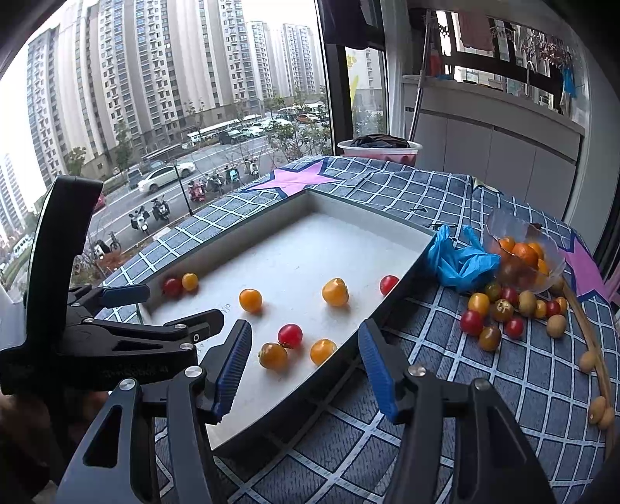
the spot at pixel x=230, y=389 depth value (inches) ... 3
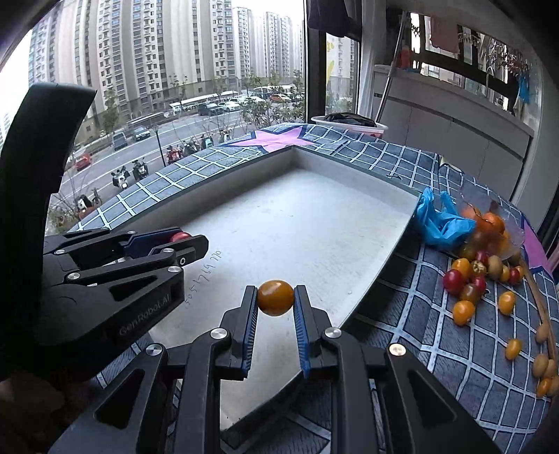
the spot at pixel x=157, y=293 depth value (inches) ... 3
